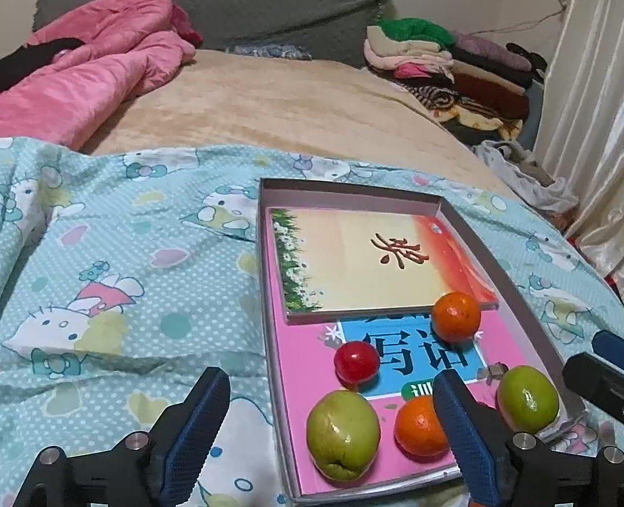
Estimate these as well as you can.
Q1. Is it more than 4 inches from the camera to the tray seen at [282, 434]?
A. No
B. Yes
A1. B

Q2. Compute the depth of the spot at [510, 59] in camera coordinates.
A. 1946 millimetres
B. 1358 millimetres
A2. B

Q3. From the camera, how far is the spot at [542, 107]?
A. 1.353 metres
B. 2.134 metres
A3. A

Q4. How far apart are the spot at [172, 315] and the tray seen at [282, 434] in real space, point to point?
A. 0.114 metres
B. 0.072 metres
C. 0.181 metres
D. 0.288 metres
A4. A

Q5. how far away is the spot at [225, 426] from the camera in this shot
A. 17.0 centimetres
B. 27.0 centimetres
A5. A

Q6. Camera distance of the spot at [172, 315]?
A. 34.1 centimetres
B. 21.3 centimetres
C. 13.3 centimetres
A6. B

